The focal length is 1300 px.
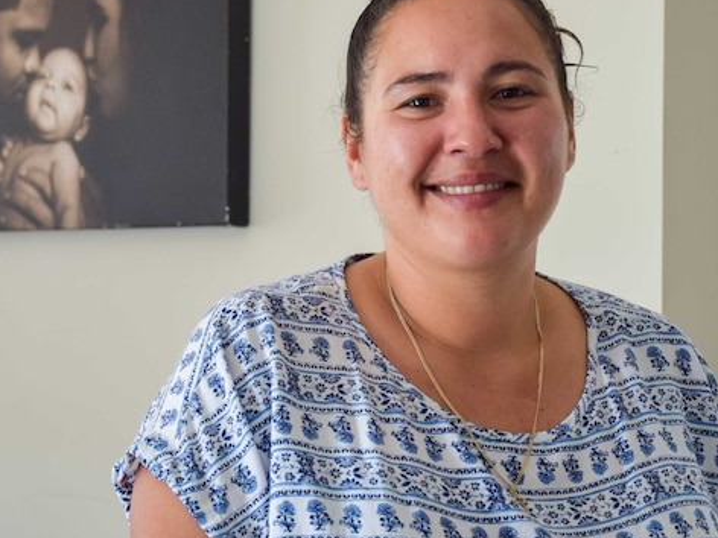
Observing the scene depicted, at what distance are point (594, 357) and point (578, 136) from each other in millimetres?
636

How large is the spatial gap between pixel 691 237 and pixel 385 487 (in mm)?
929

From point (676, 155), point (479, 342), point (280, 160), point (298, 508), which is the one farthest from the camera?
point (280, 160)

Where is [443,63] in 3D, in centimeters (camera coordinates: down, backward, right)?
(-20, -126, 8)

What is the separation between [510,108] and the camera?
127 cm

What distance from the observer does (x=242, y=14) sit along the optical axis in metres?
2.24

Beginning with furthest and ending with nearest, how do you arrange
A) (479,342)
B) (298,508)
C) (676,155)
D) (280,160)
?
(280,160)
(676,155)
(479,342)
(298,508)

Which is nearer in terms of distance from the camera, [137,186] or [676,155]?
[676,155]

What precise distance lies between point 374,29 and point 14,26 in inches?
53.6

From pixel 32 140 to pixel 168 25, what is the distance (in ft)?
1.25

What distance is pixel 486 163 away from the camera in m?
1.24

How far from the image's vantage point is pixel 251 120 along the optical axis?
89.0 inches

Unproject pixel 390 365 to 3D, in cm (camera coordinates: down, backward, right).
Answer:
(9, -125, 3)

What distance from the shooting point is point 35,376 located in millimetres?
2549

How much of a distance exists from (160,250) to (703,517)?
1.33m

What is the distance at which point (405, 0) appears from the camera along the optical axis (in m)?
1.32

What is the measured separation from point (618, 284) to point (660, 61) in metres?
0.33

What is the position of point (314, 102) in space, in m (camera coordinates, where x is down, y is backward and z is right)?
(-0.28, -2.18, -0.07)

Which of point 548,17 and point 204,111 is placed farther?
point 204,111

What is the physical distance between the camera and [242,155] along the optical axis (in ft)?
7.37

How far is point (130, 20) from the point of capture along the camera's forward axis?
2.34 meters

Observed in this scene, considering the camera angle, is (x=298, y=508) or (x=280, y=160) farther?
(x=280, y=160)

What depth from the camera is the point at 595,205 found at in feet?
6.25
